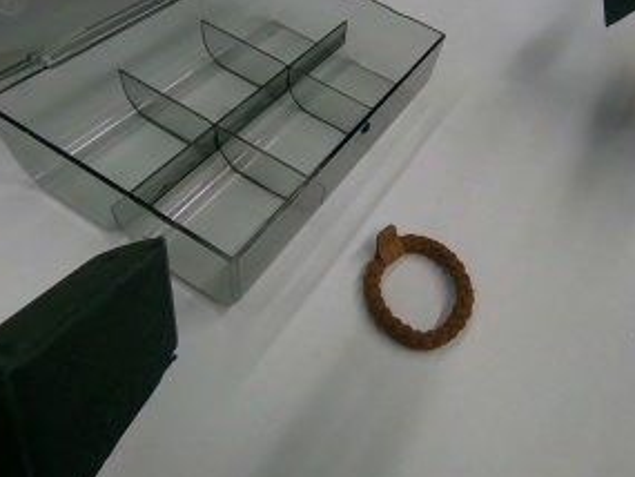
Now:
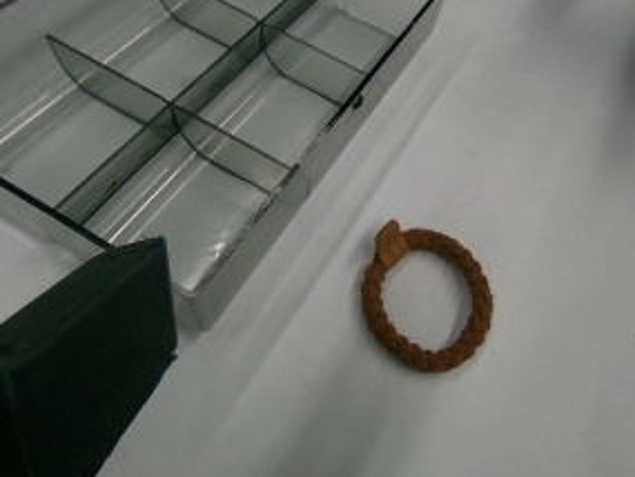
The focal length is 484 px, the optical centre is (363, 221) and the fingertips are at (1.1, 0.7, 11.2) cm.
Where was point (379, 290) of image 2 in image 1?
[379, 281]
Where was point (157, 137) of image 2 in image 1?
[199, 153]
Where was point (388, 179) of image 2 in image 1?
[389, 196]
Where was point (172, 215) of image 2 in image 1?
[209, 213]
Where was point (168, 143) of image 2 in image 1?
[208, 158]
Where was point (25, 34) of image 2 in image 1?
[103, 68]
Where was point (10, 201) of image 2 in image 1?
[91, 189]
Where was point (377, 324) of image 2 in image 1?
[376, 307]
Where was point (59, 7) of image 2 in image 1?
[128, 50]
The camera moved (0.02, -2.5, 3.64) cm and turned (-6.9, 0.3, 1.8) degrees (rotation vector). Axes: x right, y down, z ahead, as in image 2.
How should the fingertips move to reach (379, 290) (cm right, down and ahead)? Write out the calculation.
Match in image 1: (379, 281)
Lens distortion: small
Corrected for the turn = (379, 281) rotated by (6.9, -0.3, -1.8) degrees = (377, 222)
Shift in y = 222 - 290 = -68 px
Pixels from centre = 222 - 221 = 1 px
Depth = (focal length * move down - pixels from centre * move ahead) / shift = (484 * (-2.5) - 1 * 3.64) / (-68) = (-1210 - 3.64) / (-68) = -1213.64 / (-68) = 17.8 cm
Right of the camera = (x - centre x) * depth / focal length = (379 - 363) * 17.8 / 484 = 0.6 cm
Down from the camera = (y - centre y) * depth / focal length = (290 - 221) * 17.8 / 484 = 2.5 cm
Offset = (right, down, depth) - fingertips = (0.6, 2.5, 17.8) - (1.1, 0.7, 11.2) = (-0.5, 1.8, 6.6) cm
Would closing now pinch that exact spot? no
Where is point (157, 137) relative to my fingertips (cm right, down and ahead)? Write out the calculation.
Match in image 1: (199, 153)
Lens distortion: small
Corrected for the turn = (199, 153) rotated by (6.9, -0.3, -1.8) degrees = (189, 97)
Shift in y = 97 - 137 = -40 px
Pixels from centre = 97 - 221 = -124 px
Depth = (focal length * move down - pixels from centre * move ahead) / shift = (484 * (-2.5) - (-124) * 3.64) / (-40) = (-1210 - (-451.36)) / (-40) = -758.64 / (-40) = 19.0 cm
Right of the camera = (x - centre x) * depth / focal length = (157 - 363) * 19.0 / 484 = -8.1 cm
Down from the camera = (y - centre y) * depth / focal length = (137 - 221) * 19.0 / 484 = -3.3 cm
Offset = (right, down, depth) - fingertips = (-8.1, -3.3, 19.0) - (1.1, 0.7, 11.2) = (-9.2, -4.0, 7.8) cm
Would closing now pinch that exact spot? no
